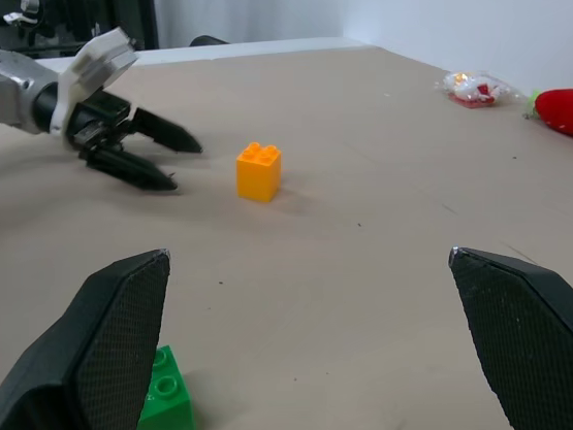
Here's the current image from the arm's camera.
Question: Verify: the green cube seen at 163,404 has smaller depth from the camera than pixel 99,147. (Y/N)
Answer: Y

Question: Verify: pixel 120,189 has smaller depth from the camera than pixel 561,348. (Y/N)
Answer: N

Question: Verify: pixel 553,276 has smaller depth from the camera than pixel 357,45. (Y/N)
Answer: Y

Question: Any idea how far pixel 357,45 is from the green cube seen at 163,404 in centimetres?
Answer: 88.3

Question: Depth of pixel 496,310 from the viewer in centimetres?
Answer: 8.4

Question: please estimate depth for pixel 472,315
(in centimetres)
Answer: 9.3

